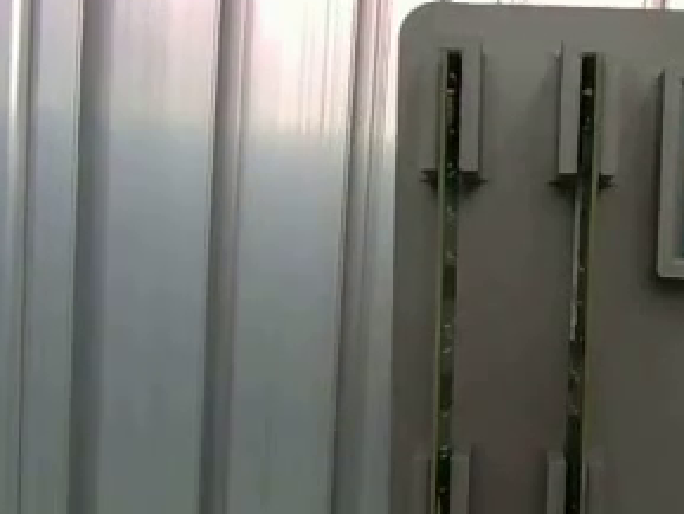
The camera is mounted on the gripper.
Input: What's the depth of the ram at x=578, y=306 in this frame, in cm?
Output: 24.6
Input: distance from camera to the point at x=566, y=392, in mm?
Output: 256
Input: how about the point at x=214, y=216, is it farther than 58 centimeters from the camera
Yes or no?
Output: No.
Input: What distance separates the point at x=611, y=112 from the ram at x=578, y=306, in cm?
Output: 5.2
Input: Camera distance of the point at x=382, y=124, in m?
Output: 0.276
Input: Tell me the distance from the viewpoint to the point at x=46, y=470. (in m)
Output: 0.290
